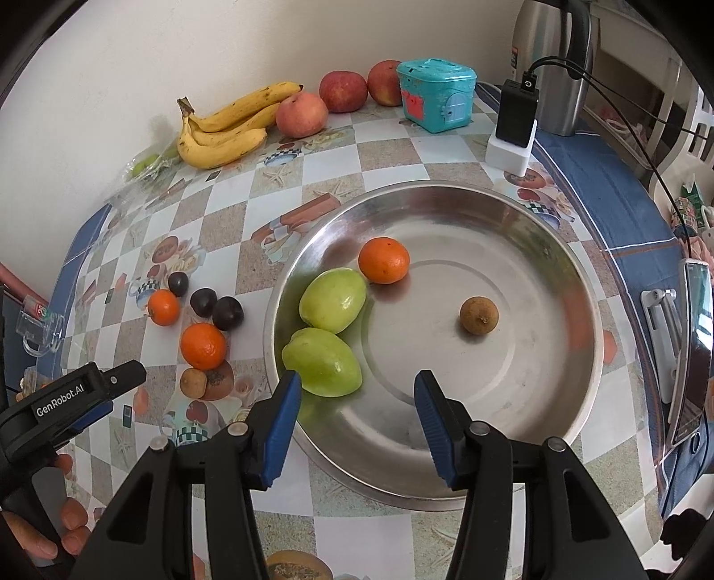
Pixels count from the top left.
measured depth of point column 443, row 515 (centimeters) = 13.4
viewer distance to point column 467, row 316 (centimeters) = 17.1
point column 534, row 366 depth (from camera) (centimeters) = 16.3
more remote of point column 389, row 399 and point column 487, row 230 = point column 487, row 230
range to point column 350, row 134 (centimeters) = 30.8
